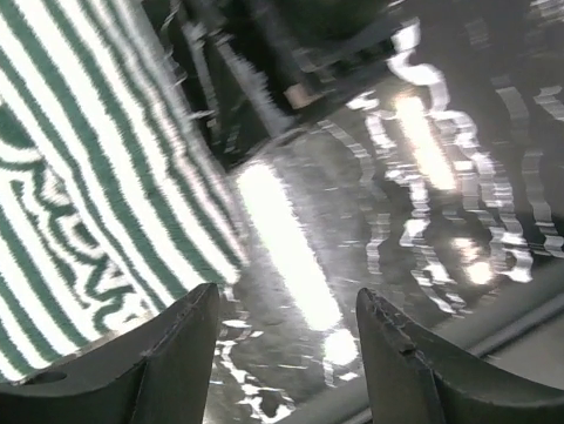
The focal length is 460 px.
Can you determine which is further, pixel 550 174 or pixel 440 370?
pixel 550 174

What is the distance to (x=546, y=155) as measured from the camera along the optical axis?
1.114 ft

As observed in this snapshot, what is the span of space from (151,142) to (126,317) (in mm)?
114

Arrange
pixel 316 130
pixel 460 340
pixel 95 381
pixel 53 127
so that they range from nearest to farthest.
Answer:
1. pixel 95 381
2. pixel 53 127
3. pixel 316 130
4. pixel 460 340

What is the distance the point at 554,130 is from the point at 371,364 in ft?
0.97

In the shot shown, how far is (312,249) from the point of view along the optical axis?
12.38 inches

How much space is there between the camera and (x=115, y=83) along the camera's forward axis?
0.921 ft

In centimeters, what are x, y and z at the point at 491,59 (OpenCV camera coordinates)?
(15.0, -10.9, 32.8)

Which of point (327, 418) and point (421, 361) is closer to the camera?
point (421, 361)

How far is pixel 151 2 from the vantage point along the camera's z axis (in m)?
0.28

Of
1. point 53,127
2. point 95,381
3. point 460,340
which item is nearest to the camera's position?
point 95,381

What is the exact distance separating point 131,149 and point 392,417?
0.23m

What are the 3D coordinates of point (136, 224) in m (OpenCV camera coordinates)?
(-0.092, 0.008, 0.291)

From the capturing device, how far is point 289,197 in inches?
12.21

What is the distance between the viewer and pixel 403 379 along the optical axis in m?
0.09

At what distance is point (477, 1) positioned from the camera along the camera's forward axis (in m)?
0.32

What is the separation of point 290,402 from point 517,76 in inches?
11.28

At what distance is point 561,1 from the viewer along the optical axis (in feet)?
1.09

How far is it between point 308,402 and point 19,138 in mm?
257

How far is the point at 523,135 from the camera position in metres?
0.34

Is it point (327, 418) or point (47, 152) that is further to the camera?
point (327, 418)

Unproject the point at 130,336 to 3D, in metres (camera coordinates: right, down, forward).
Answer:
(-0.033, 0.027, 0.098)

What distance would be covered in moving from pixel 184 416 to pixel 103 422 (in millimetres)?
48
